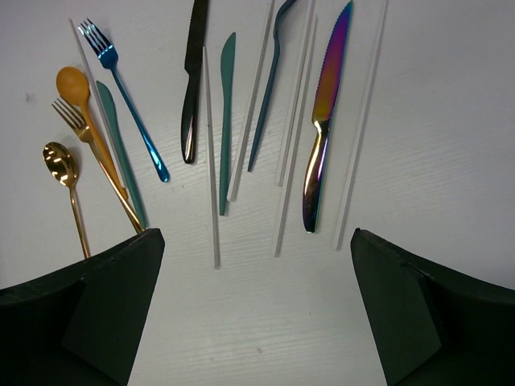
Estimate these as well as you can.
Prompt: An arrow drawn on the photo from the orange-gold spoon at (80, 104) to the dark slim utensil at (269, 88) points which way horizontally, right or left?
Response: right

Prompt: If the photo is revealed on screen with a downward wipe, which of the gold fork at (96, 153) or the dark slim utensil at (269, 88) shows up first?
Response: the dark slim utensil

Prompt: For a person facing the camera, which one is on their right, the dark slim utensil at (269, 88) or the orange-gold spoon at (80, 104)?
Response: the orange-gold spoon

Prompt: Could a small rightward step, from the camera's view, help line the gripper up with the gold fork at (96, 153)?
Response: no

Prompt: If the picture were mirrored top-to-bottom, would the gold fork at (96, 153) then sit nearer the top edge than the dark slim utensil at (269, 88)?
Response: yes

